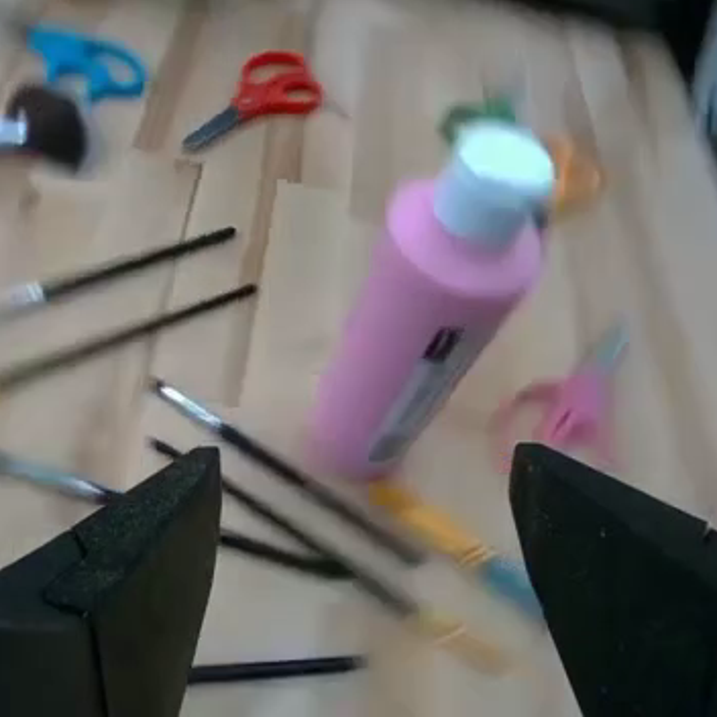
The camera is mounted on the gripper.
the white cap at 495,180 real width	2.8 centimeters
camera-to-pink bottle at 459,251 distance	18.6 centimeters
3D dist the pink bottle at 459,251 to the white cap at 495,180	2.4 centimeters
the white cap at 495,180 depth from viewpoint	17.0 centimeters
